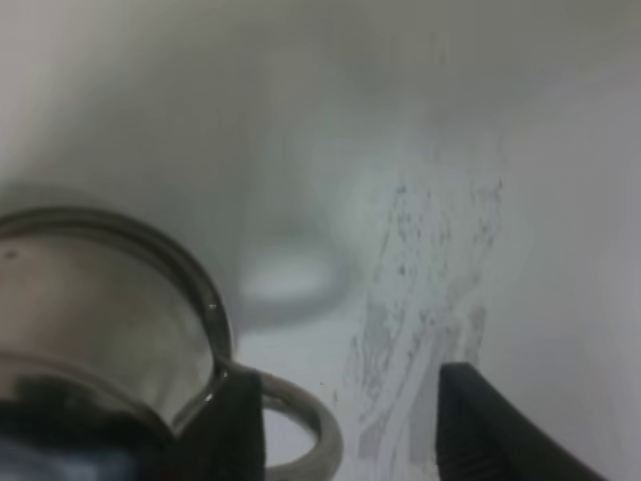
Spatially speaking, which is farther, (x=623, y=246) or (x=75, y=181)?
(x=623, y=246)

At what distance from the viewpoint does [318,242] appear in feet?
0.65

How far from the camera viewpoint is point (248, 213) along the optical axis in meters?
0.19

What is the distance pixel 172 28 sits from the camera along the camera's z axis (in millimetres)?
174

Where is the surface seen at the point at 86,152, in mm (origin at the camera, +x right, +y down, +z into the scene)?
(-68, -26, 177)

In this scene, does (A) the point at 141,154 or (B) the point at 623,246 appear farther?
(B) the point at 623,246

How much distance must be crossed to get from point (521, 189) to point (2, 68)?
0.16 m

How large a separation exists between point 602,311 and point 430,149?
0.09m

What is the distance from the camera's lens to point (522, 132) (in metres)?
0.20

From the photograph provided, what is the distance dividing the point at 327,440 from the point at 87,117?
0.434 feet

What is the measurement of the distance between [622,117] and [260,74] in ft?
0.41

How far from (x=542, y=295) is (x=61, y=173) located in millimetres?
166

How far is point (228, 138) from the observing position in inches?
7.27

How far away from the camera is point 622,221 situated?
0.22m

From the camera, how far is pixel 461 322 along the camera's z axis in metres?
0.22

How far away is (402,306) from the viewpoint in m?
0.21

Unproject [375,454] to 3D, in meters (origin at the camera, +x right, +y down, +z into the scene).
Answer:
(0.019, 0.078, 0.224)

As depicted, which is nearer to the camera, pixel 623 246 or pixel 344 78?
pixel 344 78

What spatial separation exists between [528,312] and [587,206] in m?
0.04

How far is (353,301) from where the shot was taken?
0.680 feet

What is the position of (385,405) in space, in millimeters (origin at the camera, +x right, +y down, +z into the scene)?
(22, 59, 220)
